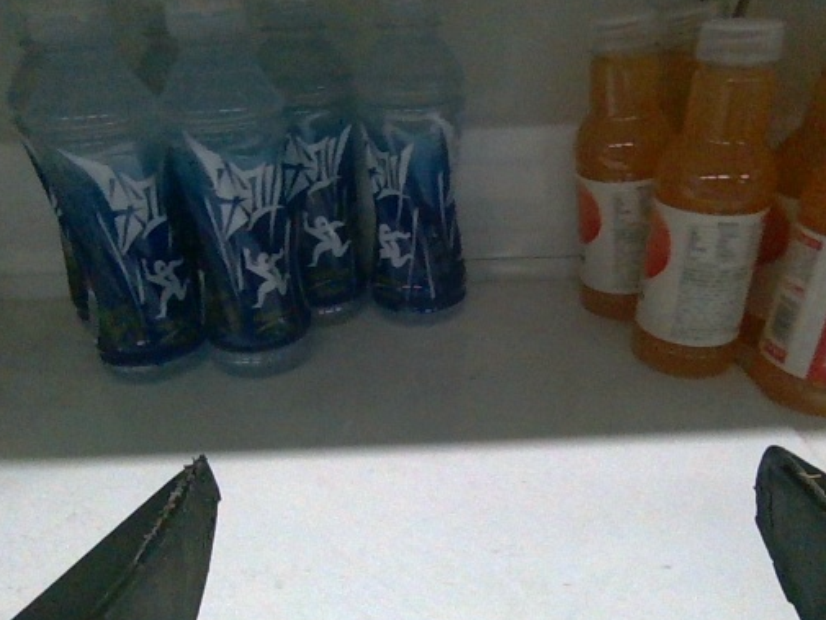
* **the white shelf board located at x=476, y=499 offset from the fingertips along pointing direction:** 0.164 m
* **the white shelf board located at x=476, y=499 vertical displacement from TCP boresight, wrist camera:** 0.161 m down
